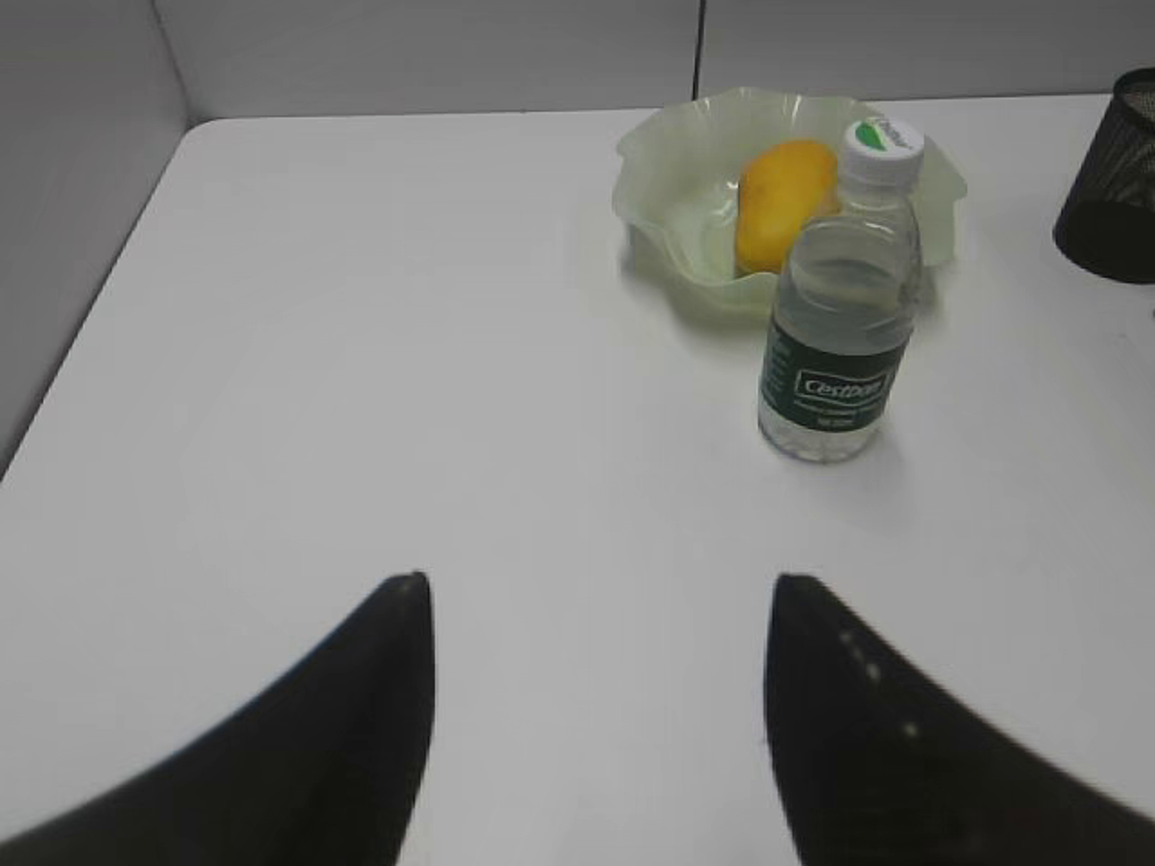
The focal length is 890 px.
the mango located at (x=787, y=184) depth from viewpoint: 53.3 cm
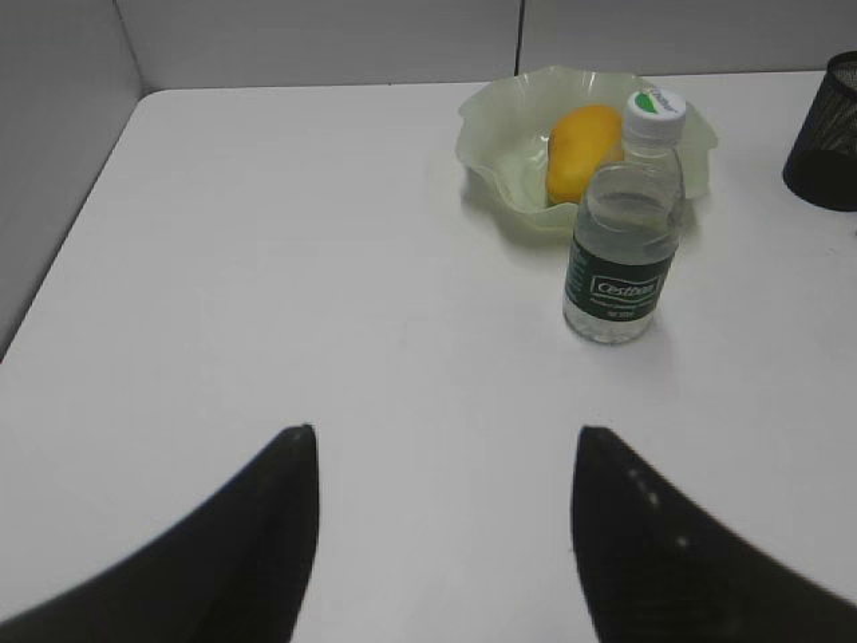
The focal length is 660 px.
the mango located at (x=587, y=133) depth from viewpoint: 53.7 cm
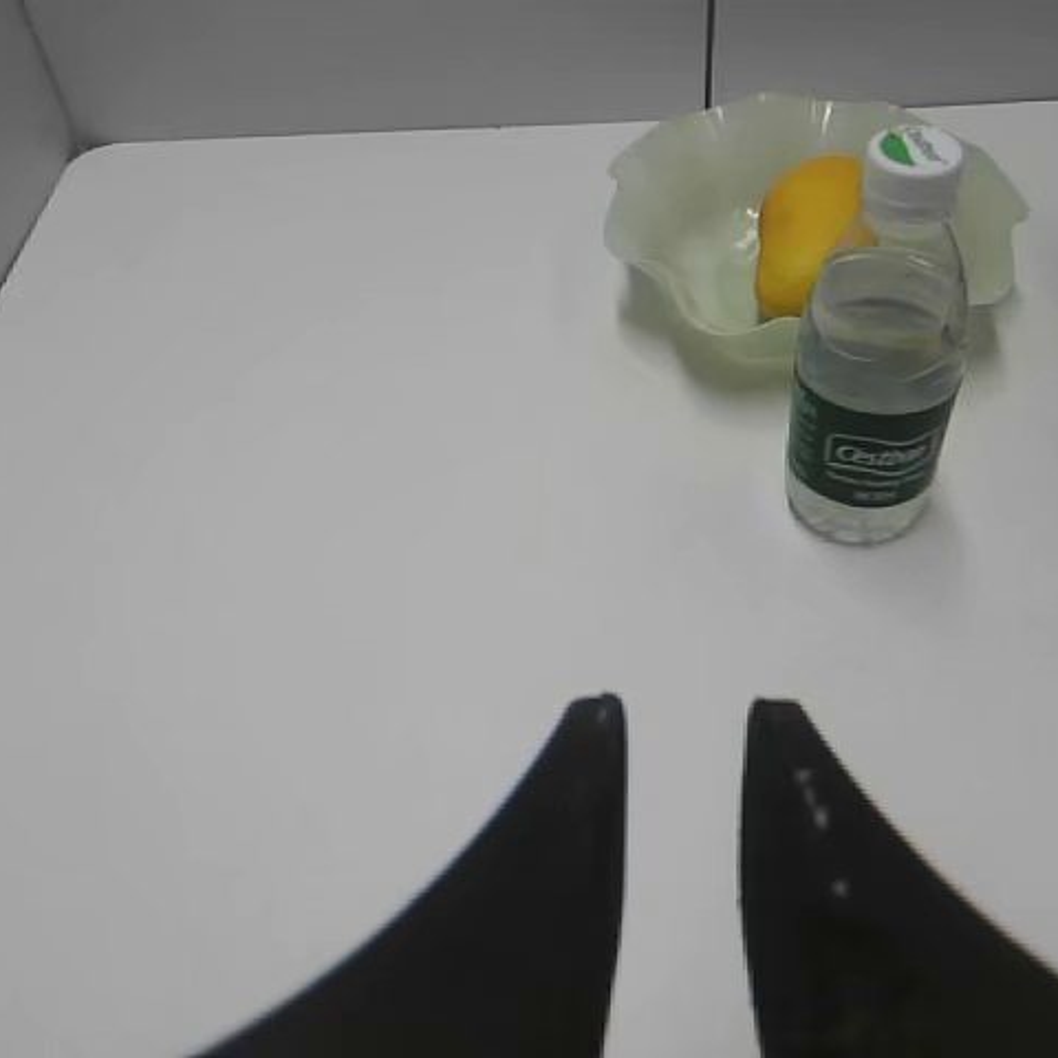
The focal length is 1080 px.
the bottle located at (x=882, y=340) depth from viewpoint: 38.5 cm
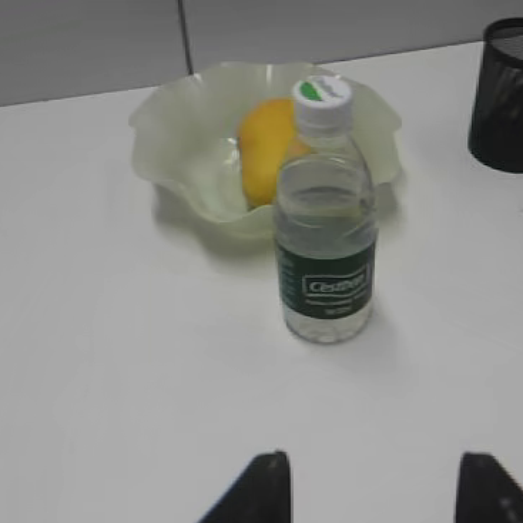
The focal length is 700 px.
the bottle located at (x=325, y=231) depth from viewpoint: 39.8 cm
